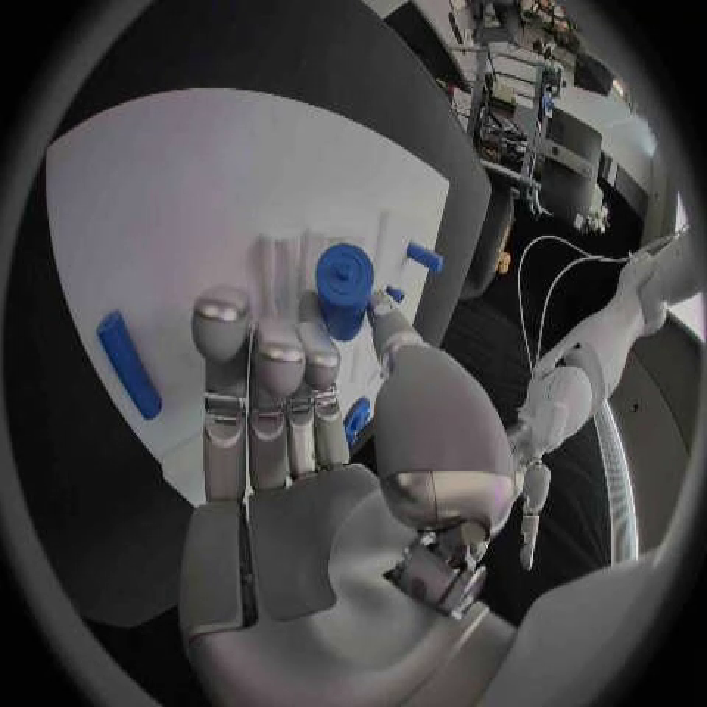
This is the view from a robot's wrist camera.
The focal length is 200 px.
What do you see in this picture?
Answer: I see a grey robotic hand with its thumb and fingers near a blue cylindrical object on a white surface, with other blue pieces around it and another robotic arm and some equipment to the right.
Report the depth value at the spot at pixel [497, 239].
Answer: 38.5 inches.
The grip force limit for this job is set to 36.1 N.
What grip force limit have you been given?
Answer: My grip force limit is 36.1 N.
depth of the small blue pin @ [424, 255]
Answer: 7.7 inches.
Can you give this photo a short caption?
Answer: A grey robotic hand reaches toward blue objects on a white surface.
